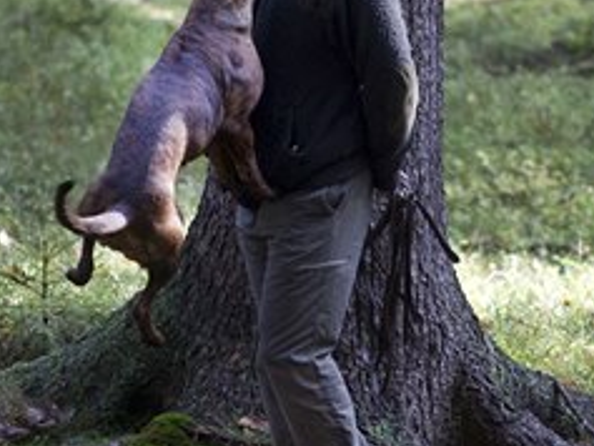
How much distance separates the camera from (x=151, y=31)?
36.0m

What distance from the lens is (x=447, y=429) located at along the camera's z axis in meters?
17.7

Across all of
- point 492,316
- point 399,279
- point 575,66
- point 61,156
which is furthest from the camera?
point 575,66

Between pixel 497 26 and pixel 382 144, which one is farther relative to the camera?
pixel 497 26

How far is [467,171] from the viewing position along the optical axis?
30.5m

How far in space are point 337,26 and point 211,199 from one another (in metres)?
2.80

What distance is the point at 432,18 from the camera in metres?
17.2

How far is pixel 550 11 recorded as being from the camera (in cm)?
4115

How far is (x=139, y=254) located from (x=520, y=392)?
175 inches

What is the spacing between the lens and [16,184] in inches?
1091

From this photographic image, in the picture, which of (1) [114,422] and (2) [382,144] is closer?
(2) [382,144]

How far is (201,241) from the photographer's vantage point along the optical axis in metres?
17.6

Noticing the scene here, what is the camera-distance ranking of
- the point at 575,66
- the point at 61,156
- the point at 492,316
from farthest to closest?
the point at 575,66
the point at 61,156
the point at 492,316

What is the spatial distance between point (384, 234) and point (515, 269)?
8.50 m

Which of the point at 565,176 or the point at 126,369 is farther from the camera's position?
the point at 565,176

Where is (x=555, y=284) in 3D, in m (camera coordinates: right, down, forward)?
(1.34, 0.32, 24.47)

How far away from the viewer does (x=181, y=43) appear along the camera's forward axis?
14.2m

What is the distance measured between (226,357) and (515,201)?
40.3 feet

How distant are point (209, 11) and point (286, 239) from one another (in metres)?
1.09

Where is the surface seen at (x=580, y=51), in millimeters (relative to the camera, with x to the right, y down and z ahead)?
(2321, -1407, 38690)

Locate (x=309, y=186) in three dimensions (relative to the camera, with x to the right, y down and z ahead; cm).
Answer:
(4, -12, 1496)

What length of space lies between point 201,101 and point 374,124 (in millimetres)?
1095

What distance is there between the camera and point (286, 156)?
14897 mm
